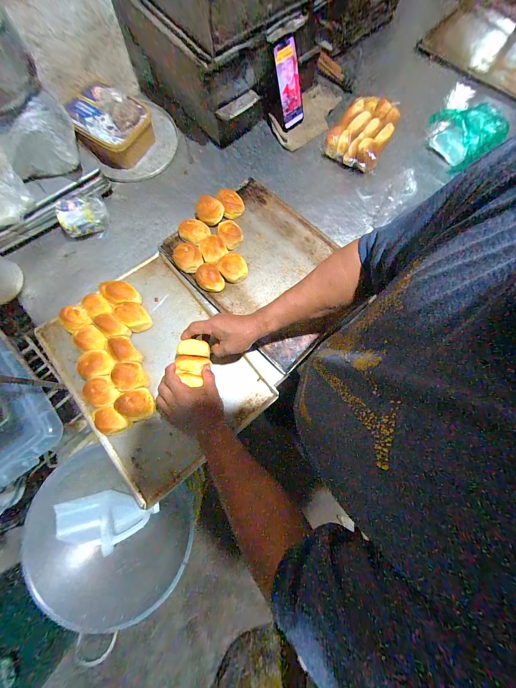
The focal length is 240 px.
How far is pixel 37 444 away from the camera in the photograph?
21.38 inches

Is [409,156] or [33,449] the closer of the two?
[33,449]

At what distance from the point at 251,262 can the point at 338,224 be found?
0.27m

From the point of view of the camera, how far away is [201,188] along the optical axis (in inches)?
26.45

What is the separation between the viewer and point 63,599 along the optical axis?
1.902ft

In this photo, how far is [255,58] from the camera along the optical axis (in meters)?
0.55

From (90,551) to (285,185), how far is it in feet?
3.73

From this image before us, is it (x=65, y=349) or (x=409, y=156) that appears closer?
(x=65, y=349)

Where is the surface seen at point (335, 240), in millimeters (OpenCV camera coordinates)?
(207, -276, 639)

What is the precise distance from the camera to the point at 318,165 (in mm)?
689

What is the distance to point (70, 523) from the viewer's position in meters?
0.64

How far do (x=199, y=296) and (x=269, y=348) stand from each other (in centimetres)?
20.8

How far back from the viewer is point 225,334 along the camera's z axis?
43.6cm

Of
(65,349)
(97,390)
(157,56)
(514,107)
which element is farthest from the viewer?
(514,107)

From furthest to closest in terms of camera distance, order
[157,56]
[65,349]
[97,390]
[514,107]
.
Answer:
[514,107], [157,56], [65,349], [97,390]

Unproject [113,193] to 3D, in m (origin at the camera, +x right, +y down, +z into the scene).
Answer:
(-0.385, -0.399, 0.638)

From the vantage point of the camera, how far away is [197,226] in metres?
0.59

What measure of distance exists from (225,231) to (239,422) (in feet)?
1.47

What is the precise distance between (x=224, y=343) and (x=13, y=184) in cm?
57.5

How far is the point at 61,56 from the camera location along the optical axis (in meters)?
0.57

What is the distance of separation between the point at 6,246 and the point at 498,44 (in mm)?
1739

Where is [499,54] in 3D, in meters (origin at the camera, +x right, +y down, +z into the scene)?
(0.896, -1.071, 0.890)

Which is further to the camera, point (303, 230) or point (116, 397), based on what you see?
point (303, 230)
